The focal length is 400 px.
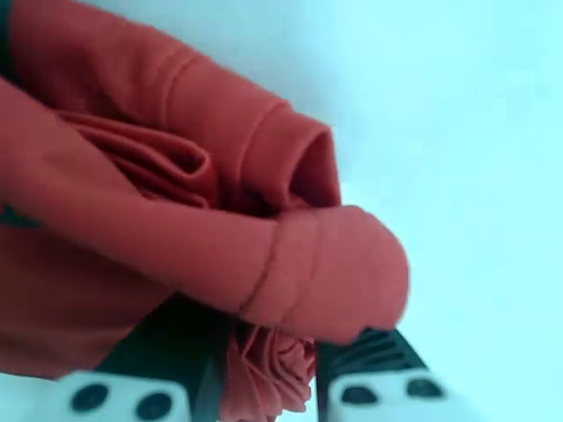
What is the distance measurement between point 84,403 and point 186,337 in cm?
2.4

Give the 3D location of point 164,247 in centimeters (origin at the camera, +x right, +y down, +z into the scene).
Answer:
(-2.3, 0.7, 7.4)

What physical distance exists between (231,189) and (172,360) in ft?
0.128

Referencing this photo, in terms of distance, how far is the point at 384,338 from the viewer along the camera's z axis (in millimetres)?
94

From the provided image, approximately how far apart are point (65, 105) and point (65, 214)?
3.4 cm

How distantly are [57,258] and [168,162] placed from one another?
0.053 metres

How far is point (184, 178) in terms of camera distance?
8.6cm

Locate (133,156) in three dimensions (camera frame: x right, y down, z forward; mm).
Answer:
(-34, -12, 88)

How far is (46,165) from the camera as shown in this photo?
0.073m

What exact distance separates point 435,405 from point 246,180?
0.058 metres

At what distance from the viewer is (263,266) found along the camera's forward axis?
75 millimetres

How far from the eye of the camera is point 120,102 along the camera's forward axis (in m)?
0.088

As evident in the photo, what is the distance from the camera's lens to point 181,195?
89 mm

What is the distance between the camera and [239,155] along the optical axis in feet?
0.284

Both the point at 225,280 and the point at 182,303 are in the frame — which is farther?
the point at 182,303

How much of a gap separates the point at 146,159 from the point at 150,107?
0.011 metres

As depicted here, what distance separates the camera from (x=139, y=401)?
7.2 centimetres

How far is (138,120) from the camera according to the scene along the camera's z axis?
90 mm

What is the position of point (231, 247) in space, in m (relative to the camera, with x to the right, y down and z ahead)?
(-0.011, 0.007, 0.075)

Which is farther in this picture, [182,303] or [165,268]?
[182,303]
